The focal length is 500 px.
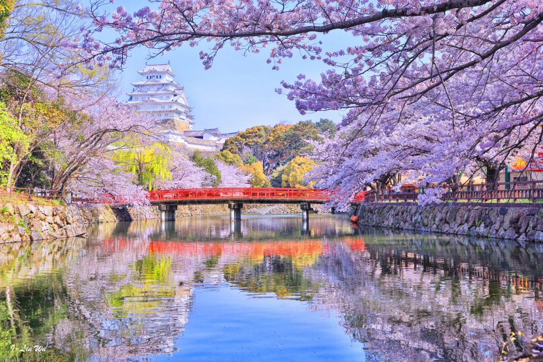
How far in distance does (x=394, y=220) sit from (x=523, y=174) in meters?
7.75

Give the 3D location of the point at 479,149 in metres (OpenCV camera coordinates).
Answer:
(6.51, -0.99, 15.75)

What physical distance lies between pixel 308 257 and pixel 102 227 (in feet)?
64.9

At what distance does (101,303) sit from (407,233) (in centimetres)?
1725

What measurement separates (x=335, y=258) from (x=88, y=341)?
357 inches

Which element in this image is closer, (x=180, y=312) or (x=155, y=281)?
(x=180, y=312)

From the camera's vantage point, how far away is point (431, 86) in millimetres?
6805

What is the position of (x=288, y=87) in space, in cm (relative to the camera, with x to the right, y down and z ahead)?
(31, -171, 915)

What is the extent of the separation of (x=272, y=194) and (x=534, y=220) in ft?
77.2

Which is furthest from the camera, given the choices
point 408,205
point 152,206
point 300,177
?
point 300,177

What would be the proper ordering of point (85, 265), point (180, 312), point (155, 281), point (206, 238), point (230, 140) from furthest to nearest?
point (230, 140), point (206, 238), point (85, 265), point (155, 281), point (180, 312)

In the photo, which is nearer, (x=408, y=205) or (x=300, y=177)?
(x=408, y=205)

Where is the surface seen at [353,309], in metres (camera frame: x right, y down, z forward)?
(1.27, 1.99, 7.79)

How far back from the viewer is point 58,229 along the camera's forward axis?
21.2 meters

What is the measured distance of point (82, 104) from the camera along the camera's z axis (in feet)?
69.1

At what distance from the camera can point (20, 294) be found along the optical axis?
29.9 ft

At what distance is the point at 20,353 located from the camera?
18.8 feet

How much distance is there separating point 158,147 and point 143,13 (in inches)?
1175

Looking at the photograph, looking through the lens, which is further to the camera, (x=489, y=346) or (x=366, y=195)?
(x=366, y=195)

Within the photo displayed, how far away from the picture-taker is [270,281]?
1064 cm

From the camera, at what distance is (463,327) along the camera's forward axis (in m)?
6.60

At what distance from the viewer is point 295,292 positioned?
932 centimetres

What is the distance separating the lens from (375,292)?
9055 millimetres
